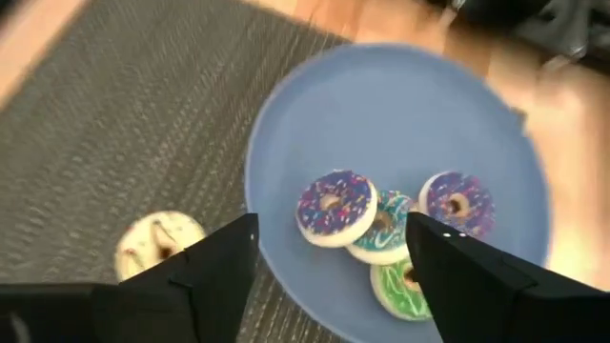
Operator: Could you tell me how far apart the surface at 355,193 and the surface at 154,146 really are? No need to be exact.
Robot: 5 in
Operator: Could you tell me how far apart the surface at 452,289 and the surface at 331,134 really are? No need to be exact.
Robot: 5 in
Operator: Could you tell me how far apart the surface at 474,32 and the surface at 50,30 really are? No need to be exact.
Robot: 12 in
Operator: Estimate depth: the surface at 331,134. No need to be exact.
Robot: Somewhere near 8 in.
Operator: How far does the surface at 355,193 lie from the point of view of this shot? No need to be exact.
Robot: Roughly 6 in from the viewpoint.
